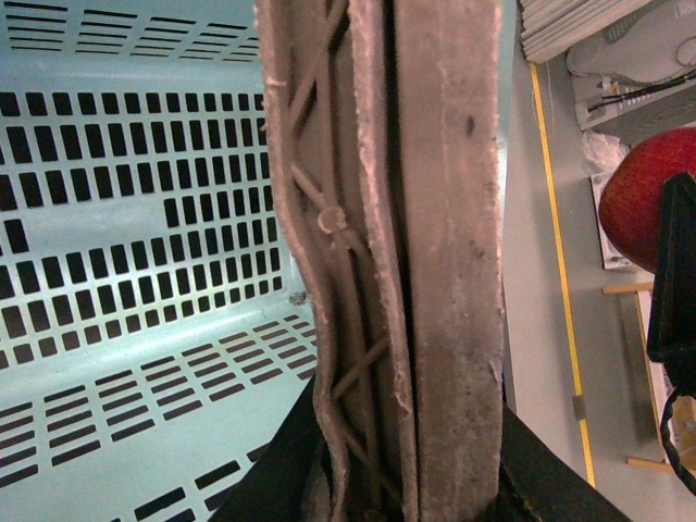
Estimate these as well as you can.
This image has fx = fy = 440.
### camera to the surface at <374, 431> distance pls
~2.8 in

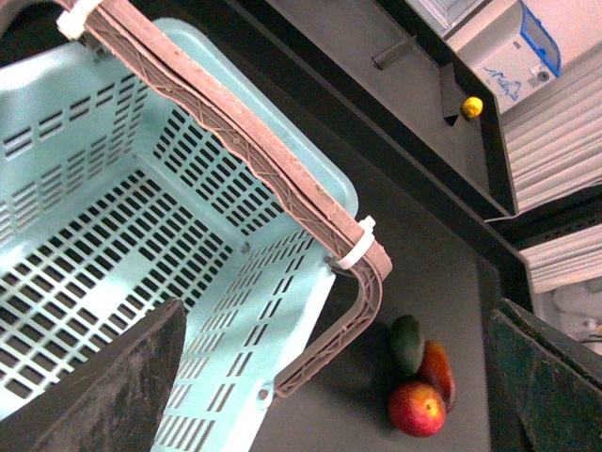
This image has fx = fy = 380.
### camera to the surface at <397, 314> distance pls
~26.6 in

